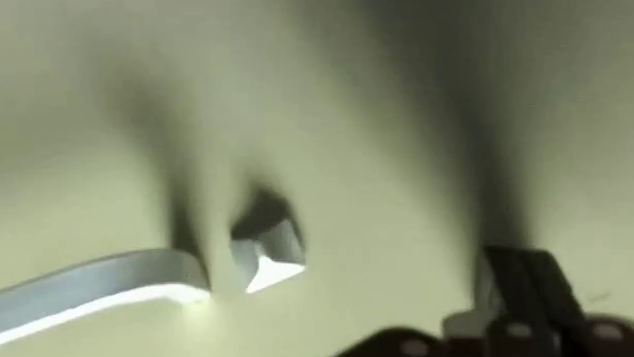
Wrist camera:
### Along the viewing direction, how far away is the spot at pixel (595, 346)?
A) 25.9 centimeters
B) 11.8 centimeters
B

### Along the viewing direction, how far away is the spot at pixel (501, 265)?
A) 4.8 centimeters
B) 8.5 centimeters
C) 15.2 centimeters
C

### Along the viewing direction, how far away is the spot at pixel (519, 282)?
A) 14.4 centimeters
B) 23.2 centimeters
A

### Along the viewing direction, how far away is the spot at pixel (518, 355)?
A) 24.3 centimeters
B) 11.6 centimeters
B

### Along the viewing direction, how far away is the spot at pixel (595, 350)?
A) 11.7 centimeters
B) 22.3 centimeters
A

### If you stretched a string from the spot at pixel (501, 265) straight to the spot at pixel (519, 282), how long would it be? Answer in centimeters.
0.9 centimeters

